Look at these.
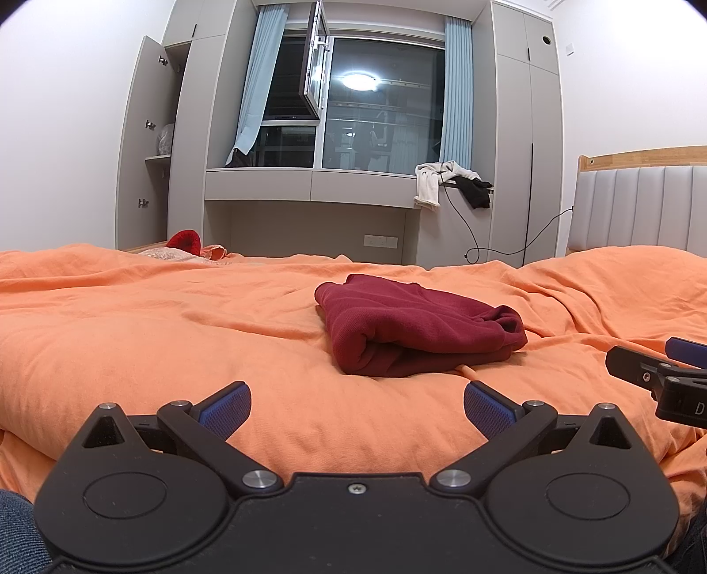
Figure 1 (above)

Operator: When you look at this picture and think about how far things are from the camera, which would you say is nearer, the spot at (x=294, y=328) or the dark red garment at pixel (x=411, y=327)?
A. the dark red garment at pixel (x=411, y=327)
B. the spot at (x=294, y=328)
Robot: A
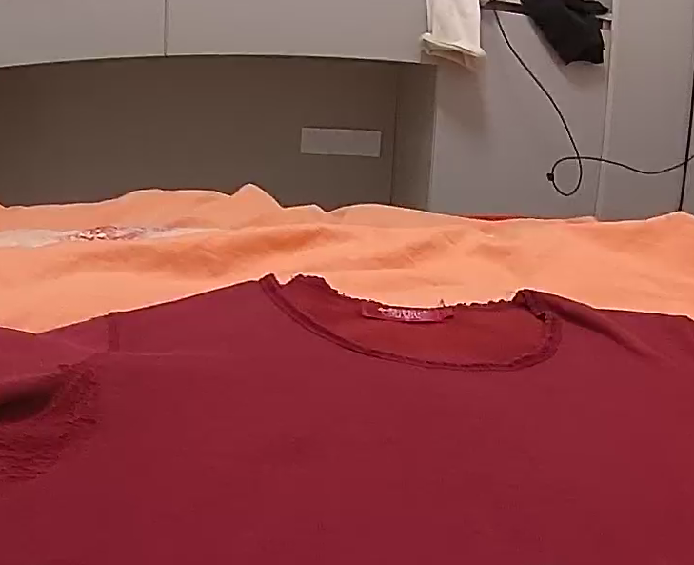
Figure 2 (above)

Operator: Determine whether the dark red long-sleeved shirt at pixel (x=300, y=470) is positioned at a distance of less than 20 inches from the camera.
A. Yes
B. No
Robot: A
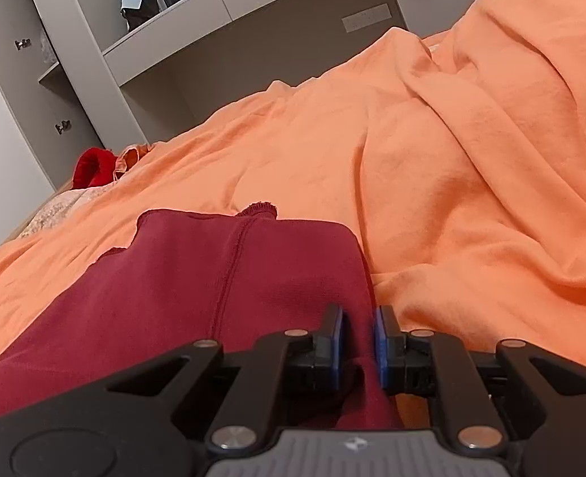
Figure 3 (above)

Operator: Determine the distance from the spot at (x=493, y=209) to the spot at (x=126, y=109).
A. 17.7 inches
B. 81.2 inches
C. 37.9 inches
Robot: B
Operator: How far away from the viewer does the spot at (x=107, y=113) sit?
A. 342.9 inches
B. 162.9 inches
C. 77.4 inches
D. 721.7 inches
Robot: C
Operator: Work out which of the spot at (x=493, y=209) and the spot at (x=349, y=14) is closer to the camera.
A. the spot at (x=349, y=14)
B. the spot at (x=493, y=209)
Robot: B
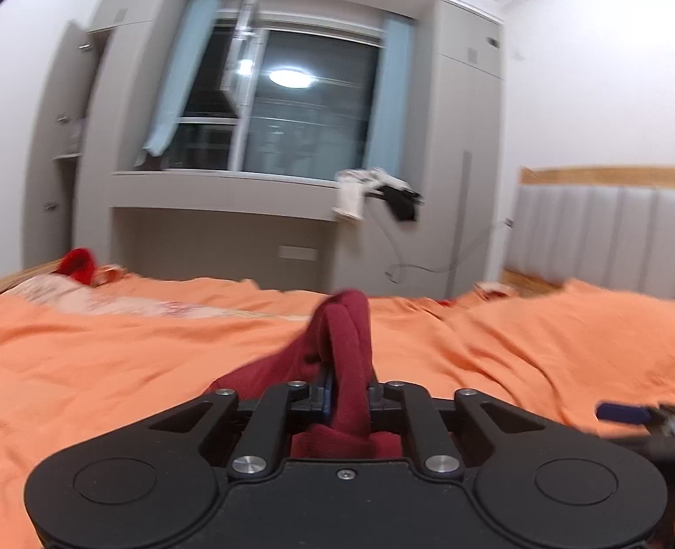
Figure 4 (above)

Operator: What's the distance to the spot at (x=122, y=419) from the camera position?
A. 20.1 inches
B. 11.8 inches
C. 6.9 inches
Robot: B
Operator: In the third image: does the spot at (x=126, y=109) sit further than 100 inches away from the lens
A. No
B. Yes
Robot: A
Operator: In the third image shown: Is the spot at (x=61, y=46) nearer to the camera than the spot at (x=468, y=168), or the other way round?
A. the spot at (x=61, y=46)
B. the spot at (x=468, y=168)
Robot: B
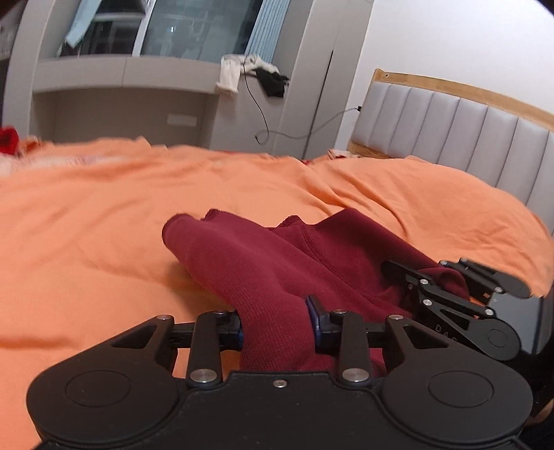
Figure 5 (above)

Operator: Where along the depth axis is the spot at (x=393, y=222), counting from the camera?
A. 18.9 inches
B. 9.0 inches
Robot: A
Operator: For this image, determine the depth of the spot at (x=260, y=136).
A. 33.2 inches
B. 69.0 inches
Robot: B
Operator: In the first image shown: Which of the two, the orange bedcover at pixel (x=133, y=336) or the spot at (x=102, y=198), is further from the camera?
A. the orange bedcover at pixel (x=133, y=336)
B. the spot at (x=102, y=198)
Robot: B
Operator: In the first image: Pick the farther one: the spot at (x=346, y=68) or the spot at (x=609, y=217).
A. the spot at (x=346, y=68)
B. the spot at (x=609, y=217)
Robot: A
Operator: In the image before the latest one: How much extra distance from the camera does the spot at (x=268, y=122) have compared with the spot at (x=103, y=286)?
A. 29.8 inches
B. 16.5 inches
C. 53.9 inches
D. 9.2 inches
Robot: C
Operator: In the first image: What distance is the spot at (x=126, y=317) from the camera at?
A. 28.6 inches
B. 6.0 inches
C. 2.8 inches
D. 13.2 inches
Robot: D
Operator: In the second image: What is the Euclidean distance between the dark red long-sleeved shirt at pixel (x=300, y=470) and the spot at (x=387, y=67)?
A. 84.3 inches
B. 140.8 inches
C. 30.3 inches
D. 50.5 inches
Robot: A
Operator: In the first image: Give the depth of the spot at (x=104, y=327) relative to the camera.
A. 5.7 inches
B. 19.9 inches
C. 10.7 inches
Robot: C
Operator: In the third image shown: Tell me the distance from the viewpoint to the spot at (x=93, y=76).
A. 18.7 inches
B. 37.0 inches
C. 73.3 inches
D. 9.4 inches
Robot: C
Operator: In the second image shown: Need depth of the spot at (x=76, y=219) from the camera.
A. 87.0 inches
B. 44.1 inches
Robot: B
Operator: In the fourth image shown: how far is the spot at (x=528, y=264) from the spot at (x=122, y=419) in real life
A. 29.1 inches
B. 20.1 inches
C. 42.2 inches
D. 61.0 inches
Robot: D
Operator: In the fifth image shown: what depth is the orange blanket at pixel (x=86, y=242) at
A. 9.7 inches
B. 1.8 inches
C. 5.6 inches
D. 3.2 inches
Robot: A
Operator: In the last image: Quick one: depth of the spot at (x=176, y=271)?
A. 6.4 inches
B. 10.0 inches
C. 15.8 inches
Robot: B
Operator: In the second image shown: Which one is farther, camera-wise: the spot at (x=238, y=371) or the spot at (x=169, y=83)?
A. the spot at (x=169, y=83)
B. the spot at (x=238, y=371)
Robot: A
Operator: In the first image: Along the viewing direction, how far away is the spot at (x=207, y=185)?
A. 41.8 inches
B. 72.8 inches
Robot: B
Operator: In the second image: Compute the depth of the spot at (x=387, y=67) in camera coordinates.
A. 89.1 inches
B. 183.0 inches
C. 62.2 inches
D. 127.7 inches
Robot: A
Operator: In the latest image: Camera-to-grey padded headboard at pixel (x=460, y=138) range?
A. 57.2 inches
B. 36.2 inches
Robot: B
